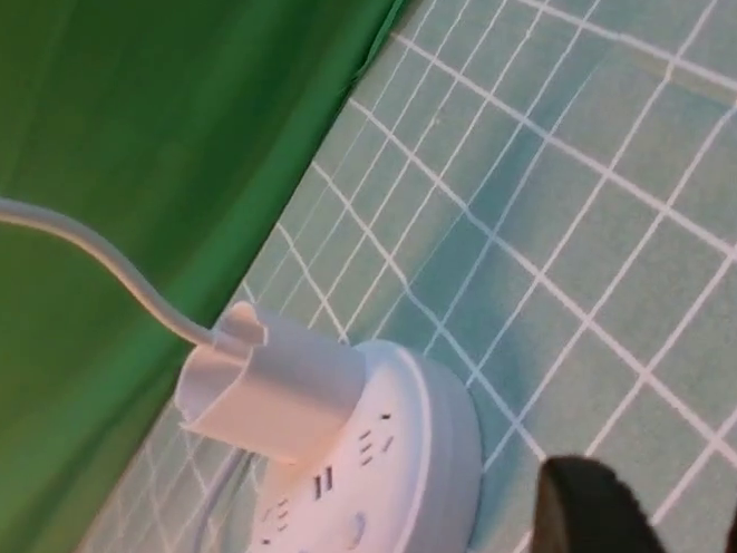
<question>Are the camera and point (519, 493) separated by more than 170 millimetres? Answer in JSON.</question>
<answer>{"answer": true}</answer>
<question>Looking at this photo, what's the depth of point (138, 104)? (Unit: millimeters) Answer in JSON.</question>
<answer>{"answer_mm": 617}</answer>
<question>So how far away from us is point (671, 153) in this picture? (Unit: millimeters) Answer in JSON.</question>
<answer>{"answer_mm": 376}</answer>
<question>Roughly how much farther back than point (513, 194) is point (408, 32)? (Unit: millimeters) Answer in JSON.</question>
<answer>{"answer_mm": 150}</answer>
<question>How far from the camera would you say point (319, 125) is? (Unit: millimeters) Answer in JSON.</question>
<answer>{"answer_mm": 637}</answer>
<question>What's the distance from my viewpoint to point (351, 136)? (Unit: millimeters) Answer in JSON.</question>
<answer>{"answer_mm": 614}</answer>
